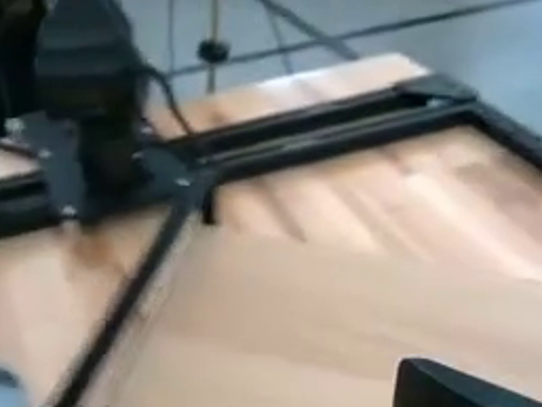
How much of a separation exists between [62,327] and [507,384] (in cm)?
32.5

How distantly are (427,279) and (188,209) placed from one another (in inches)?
4.39

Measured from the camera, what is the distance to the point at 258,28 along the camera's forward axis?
3262 mm

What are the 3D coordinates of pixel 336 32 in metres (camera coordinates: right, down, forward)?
(0.259, -0.739, 3.195)

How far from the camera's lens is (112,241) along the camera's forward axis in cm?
58.2

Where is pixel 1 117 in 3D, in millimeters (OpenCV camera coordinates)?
(-314, -103, 763)

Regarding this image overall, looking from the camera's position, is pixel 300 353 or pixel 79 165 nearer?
pixel 300 353

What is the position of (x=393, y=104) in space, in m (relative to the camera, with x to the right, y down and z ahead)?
(0.120, -0.101, 0.766)

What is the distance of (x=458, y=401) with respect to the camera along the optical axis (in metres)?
0.096

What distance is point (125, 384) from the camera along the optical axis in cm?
26.8

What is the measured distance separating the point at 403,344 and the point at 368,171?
39.7 cm

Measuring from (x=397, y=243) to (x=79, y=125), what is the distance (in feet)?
0.937

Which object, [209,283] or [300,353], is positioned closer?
[300,353]

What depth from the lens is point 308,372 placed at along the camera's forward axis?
28.2 centimetres

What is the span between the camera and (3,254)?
0.562 m

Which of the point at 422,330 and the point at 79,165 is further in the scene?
the point at 79,165

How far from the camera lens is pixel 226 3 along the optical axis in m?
3.571

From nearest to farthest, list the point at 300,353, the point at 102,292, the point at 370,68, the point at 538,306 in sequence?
1. the point at 300,353
2. the point at 538,306
3. the point at 102,292
4. the point at 370,68

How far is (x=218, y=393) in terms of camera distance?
0.270 meters

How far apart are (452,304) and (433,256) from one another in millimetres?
271

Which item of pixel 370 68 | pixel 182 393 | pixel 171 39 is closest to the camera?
pixel 182 393

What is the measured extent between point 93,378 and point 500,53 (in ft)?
9.848

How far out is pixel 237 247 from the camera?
34.3cm
